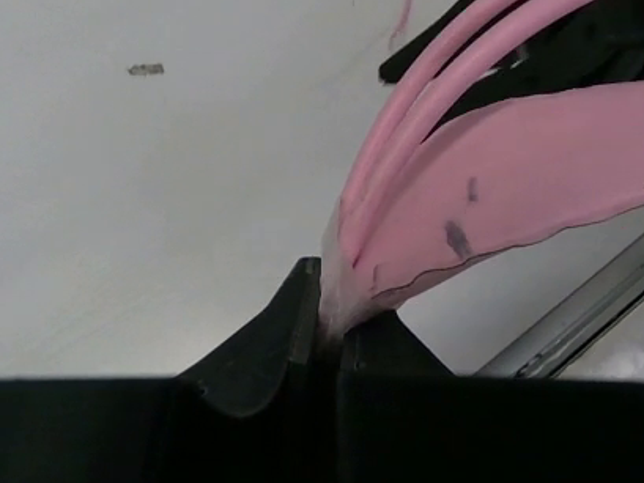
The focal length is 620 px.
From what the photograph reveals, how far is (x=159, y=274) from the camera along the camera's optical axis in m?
0.519

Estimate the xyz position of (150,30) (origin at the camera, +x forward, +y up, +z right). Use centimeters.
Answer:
(57.0, 19.5, -15.7)

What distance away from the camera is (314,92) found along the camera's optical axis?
56.6 centimetres

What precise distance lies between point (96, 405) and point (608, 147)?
97 millimetres

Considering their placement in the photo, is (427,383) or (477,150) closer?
(427,383)

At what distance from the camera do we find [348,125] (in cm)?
56.1

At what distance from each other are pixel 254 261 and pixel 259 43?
208 mm

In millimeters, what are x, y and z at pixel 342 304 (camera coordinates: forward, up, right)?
(110, -11, 4)

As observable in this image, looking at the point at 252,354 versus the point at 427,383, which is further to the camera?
the point at 252,354

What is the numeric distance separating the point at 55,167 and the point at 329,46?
266 mm

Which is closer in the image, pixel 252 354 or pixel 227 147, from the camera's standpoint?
pixel 252 354

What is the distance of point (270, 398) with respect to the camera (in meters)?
0.071

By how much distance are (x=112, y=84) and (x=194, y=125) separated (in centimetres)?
8.2

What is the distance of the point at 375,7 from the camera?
592 mm

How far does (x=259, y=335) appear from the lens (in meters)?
0.099

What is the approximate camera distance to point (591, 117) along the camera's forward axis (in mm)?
110

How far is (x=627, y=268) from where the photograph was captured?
1.794 feet

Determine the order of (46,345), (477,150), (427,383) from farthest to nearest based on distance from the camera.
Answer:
(46,345) → (477,150) → (427,383)

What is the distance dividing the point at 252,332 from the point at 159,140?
47.5 centimetres

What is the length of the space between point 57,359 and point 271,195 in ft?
0.696

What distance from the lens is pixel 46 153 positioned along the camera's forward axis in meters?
0.536

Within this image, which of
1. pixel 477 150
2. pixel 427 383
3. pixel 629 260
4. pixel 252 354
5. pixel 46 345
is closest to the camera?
pixel 427 383

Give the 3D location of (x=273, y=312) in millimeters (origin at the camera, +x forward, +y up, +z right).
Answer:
(108, -12, -8)
